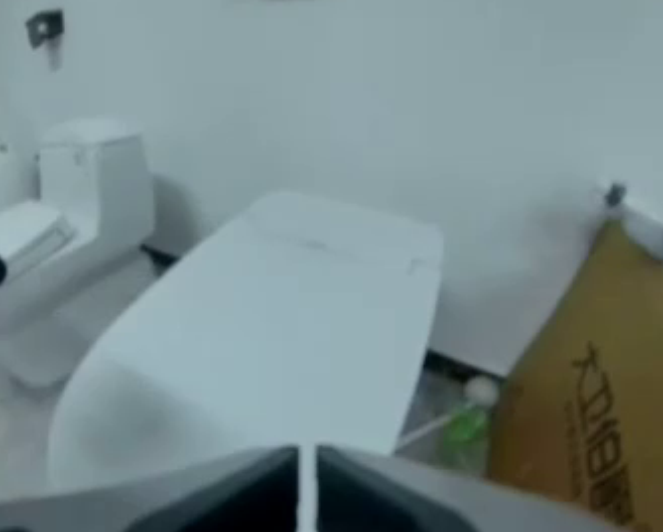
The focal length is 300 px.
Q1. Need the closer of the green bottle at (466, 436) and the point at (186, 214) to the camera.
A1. The green bottle at (466, 436)

